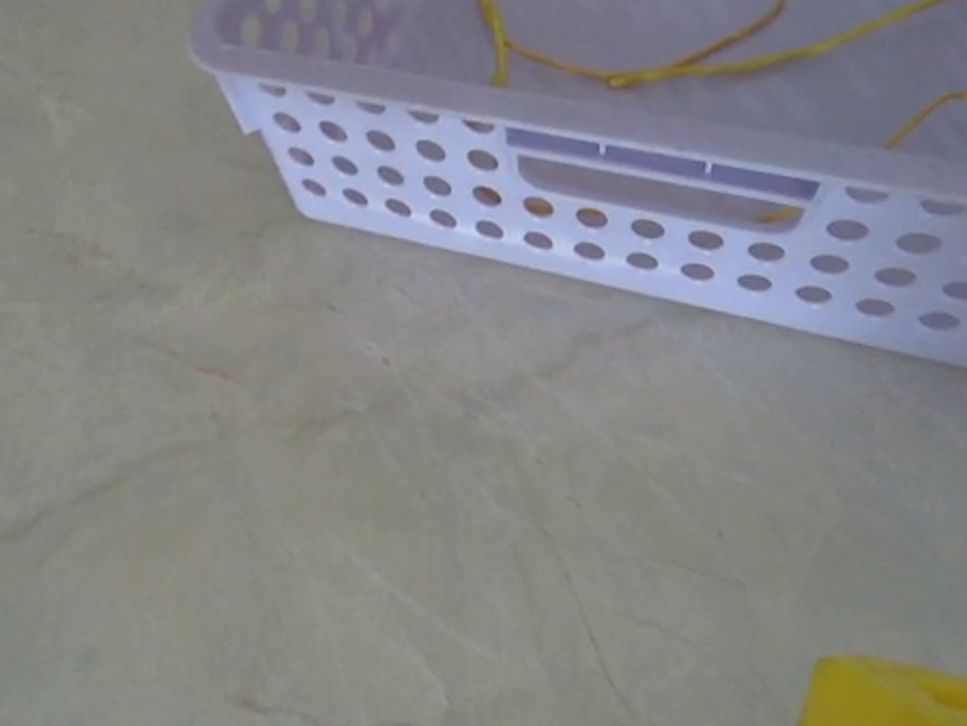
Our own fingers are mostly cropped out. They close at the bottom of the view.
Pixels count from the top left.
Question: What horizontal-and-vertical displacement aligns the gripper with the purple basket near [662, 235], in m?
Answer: 0.076 m to the right, 0.011 m up

